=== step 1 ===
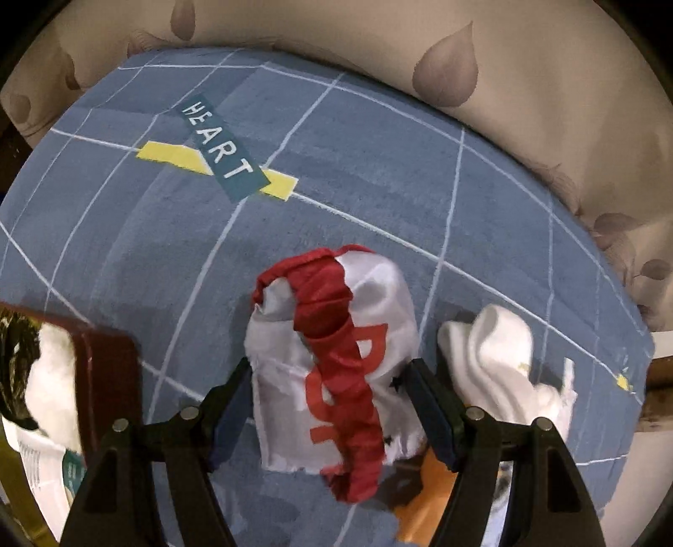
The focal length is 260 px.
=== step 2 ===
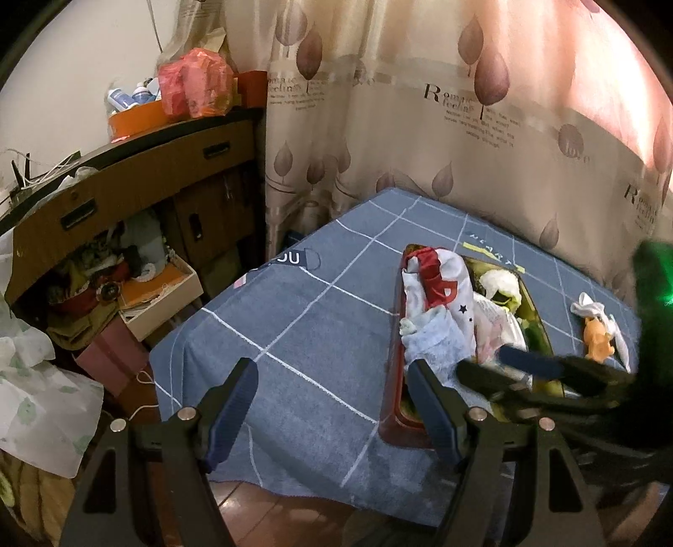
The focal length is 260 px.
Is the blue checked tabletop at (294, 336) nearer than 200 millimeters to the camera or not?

no

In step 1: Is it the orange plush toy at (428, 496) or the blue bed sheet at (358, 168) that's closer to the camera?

the orange plush toy

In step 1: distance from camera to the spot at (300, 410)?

100 millimeters

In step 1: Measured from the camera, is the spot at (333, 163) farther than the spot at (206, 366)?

yes

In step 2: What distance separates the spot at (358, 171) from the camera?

614 millimeters

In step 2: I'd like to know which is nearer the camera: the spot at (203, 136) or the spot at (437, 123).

the spot at (437, 123)

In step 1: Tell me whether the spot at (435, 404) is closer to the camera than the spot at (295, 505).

yes

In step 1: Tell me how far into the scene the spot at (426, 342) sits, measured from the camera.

141 millimeters

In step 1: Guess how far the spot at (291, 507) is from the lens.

106 millimeters

